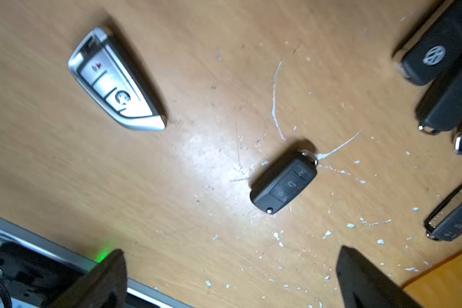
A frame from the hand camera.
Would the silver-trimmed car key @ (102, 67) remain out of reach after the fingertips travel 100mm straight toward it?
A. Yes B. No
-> A
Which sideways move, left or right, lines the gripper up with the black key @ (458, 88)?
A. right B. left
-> A
